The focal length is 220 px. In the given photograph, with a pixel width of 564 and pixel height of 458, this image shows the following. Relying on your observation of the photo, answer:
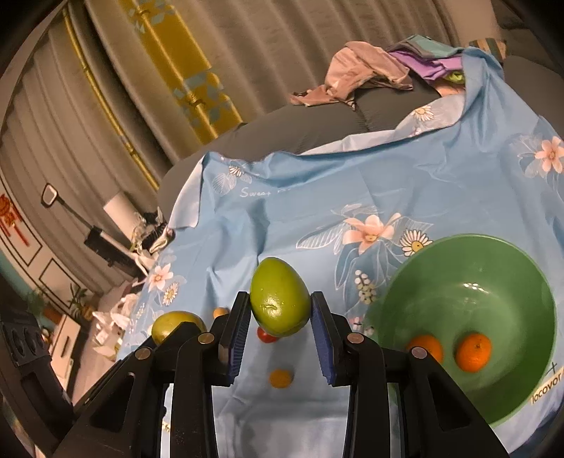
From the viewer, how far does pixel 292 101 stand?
595mm

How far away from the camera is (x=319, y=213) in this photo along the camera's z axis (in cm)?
45.6

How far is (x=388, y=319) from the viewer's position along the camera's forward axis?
19.3 centimetres

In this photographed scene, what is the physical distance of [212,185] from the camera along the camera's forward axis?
627mm

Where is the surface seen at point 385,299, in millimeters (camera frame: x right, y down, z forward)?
(99, 55, 187)

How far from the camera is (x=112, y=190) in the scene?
107.6 centimetres

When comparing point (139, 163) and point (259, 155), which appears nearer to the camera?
point (259, 155)

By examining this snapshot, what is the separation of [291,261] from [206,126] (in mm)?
896

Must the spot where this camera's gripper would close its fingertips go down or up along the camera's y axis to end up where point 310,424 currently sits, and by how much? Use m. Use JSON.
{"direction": "down", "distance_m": 0.151}

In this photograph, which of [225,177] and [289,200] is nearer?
[289,200]

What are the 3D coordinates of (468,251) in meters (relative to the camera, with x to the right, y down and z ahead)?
(0.219, 0.012, 0.184)

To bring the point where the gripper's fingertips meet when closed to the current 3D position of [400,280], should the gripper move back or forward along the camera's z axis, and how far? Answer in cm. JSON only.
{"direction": "forward", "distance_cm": 7.2}

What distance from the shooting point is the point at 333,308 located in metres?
0.290

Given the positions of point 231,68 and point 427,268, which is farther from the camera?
point 231,68

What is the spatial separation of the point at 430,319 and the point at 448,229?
165 millimetres

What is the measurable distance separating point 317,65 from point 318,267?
94.9 cm

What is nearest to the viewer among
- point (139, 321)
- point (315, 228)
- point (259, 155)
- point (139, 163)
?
point (315, 228)

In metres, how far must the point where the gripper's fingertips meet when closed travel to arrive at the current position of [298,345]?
0.179

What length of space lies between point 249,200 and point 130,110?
3.091 ft

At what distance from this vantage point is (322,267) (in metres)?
0.346

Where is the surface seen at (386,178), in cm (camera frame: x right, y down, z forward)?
(23.8, -14.3, 43.5)

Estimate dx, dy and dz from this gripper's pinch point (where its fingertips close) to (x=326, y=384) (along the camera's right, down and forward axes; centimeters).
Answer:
(5.1, 13.0, 8.2)

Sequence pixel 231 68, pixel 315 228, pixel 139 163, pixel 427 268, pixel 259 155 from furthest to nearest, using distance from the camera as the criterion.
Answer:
pixel 139 163, pixel 231 68, pixel 259 155, pixel 315 228, pixel 427 268

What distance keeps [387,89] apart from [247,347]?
28.10 inches

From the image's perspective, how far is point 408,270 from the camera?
203 mm

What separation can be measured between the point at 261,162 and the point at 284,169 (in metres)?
0.067

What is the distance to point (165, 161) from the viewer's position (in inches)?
40.00
